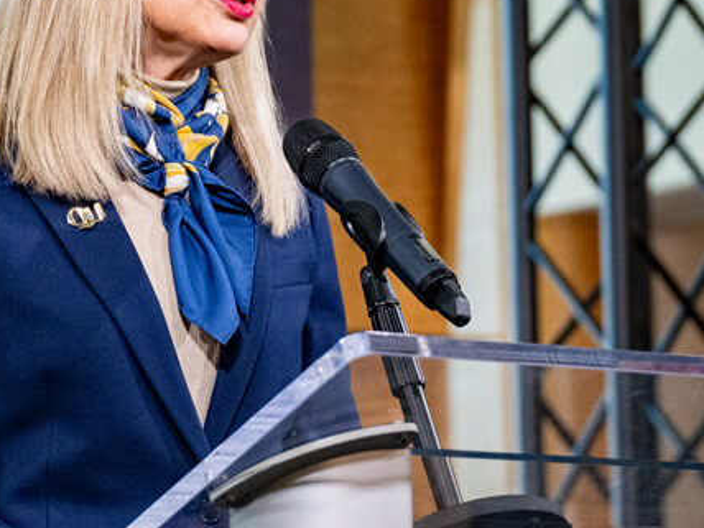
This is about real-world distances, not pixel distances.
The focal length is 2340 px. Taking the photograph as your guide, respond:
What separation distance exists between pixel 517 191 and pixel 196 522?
4.19 meters

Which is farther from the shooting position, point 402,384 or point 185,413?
point 185,413

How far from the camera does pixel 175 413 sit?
1622mm

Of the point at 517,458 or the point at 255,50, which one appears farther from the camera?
the point at 255,50

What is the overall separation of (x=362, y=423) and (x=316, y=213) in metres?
0.62

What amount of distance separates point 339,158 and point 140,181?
157 mm

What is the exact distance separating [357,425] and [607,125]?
13.3ft

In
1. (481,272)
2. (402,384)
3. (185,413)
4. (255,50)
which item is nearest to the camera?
(402,384)

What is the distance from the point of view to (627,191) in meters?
5.24

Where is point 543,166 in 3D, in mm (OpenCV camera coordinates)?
(740, -374, 9062)

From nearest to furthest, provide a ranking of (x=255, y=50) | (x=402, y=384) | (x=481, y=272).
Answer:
(x=402, y=384) → (x=255, y=50) → (x=481, y=272)

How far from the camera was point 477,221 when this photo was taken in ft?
25.9

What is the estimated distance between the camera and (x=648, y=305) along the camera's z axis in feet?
17.1

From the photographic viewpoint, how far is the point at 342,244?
389 centimetres

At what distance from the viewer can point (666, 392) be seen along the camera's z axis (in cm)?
132

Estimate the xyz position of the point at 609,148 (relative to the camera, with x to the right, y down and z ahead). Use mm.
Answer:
(575, -257, 5245)

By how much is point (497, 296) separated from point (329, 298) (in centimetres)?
660

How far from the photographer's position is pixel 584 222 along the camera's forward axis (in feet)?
32.0

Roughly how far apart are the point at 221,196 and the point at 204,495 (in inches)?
19.8

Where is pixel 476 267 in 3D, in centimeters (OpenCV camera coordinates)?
(42, 1, 802)

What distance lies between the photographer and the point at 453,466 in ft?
4.23

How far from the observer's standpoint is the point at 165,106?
5.83 ft
